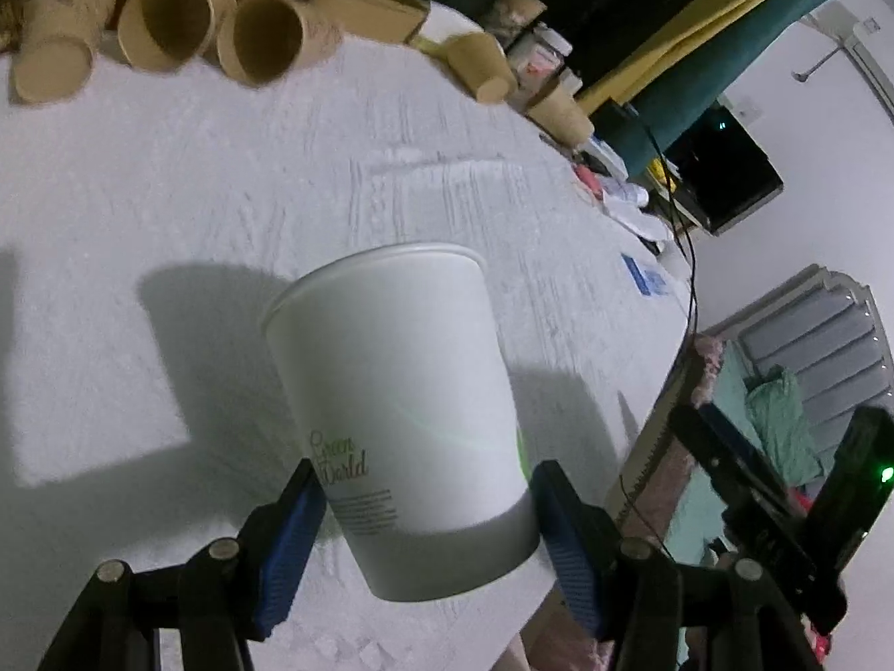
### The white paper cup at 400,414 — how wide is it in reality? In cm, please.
around 5.6 centimetres

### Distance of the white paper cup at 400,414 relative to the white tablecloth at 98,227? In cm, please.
around 16.3 centimetres

